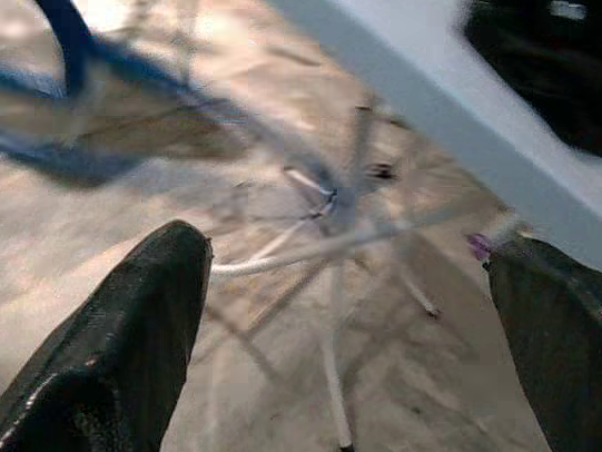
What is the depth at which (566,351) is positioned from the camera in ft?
0.23

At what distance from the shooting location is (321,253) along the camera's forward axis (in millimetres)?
721

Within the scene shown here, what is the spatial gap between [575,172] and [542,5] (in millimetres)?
160

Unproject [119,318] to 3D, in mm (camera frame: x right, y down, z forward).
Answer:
(-25, 13, 64)

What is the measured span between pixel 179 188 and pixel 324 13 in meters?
0.82

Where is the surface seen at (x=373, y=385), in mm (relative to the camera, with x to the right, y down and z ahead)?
(158, 348, 972)

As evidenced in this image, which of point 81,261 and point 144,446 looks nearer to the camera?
point 144,446

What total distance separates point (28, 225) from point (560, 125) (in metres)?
0.91

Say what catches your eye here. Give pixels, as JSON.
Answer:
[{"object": "blurred blue hanger", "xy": [58, 23]}]

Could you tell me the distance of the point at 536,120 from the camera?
1.157 ft

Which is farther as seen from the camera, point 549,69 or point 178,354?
point 549,69

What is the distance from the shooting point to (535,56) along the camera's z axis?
36.8 cm

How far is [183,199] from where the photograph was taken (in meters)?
1.08

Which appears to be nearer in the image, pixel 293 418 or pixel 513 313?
pixel 513 313

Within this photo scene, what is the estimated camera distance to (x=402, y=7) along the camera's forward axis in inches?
15.03

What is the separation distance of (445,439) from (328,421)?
287mm

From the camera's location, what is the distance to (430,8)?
1.344 feet

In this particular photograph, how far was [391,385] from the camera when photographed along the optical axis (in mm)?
992
